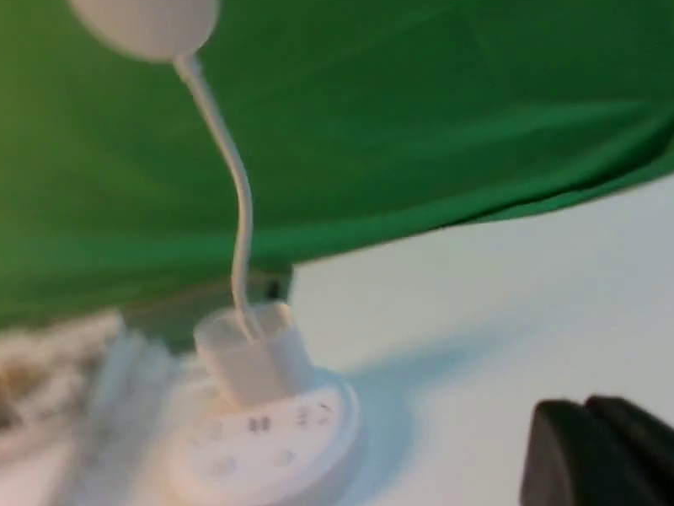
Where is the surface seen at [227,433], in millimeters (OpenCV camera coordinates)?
(-72, 119, 502)

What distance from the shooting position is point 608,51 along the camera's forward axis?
632mm

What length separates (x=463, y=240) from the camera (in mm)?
673

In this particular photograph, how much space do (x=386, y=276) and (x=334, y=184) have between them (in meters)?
0.10

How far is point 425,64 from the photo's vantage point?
0.64 meters

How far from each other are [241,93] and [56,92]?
0.16m

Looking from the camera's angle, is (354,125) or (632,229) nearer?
(632,229)

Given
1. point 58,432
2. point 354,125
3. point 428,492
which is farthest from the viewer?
point 354,125

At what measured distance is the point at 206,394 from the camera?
1.786 ft

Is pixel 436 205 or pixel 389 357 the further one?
pixel 436 205

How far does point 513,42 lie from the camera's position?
62.8 cm

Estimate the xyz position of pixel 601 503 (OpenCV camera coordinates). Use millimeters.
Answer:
(30, 28, 88)

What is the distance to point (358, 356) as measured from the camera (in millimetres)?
582

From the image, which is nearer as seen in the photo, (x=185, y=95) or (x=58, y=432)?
(x=58, y=432)

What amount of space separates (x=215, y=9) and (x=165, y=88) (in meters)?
0.25

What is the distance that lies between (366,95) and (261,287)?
19.4 cm

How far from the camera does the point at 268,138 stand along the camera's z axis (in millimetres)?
669

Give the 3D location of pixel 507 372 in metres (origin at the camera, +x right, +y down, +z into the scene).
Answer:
(0.116, 0.081, 0.525)

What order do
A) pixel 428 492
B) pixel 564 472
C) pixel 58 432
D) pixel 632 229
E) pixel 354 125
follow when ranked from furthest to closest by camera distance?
1. pixel 354 125
2. pixel 632 229
3. pixel 58 432
4. pixel 428 492
5. pixel 564 472

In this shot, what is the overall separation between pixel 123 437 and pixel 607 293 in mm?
373

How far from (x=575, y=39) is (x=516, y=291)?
0.694ft

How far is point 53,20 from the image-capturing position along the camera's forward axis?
61.7 cm

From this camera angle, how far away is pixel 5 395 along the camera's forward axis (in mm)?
581
